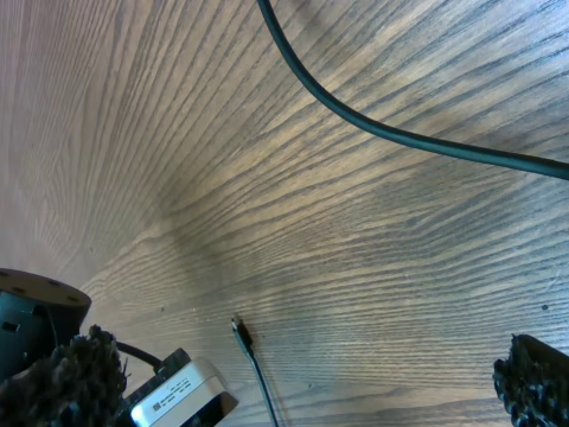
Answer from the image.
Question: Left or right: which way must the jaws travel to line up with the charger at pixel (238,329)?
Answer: Left for the charger at pixel (238,329).

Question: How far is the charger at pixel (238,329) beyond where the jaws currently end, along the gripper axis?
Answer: Estimated 16.7 centimeters.

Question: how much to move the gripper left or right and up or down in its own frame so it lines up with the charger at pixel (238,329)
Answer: Go 6.8 centimeters left and 14.1 centimeters down.

